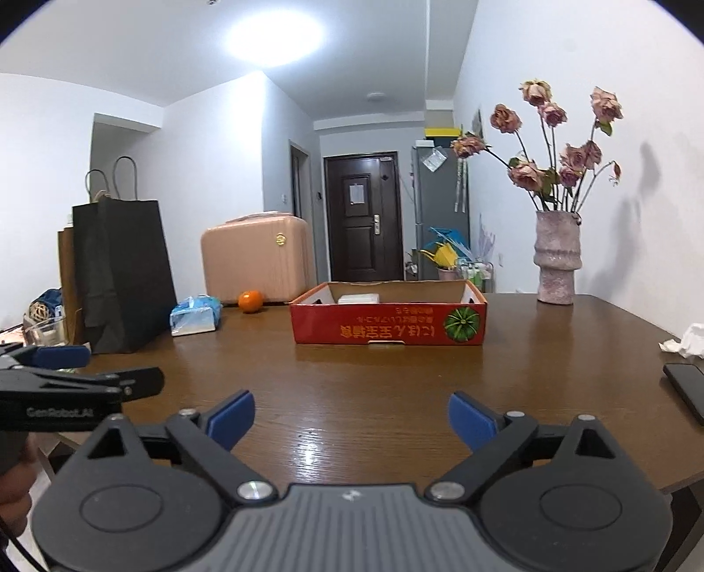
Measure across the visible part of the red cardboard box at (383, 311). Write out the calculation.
Actual span ≈ 32.3 cm
Endpoints: (290, 311), (486, 313)
Span in pixels = √((486 - 290)² + (313 - 311)²) = 196 px
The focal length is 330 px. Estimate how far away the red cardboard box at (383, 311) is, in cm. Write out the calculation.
Depth = focal length × actual span / span in pixels = 330 × 32.3 / 196 = 54.4 cm
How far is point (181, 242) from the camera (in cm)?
314.5
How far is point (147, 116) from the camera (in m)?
2.614
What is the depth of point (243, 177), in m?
2.875
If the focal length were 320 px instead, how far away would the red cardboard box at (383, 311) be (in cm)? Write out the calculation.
Depth = focal length × actual span / span in pixels = 320 × 32.3 / 196 = 52.7 cm
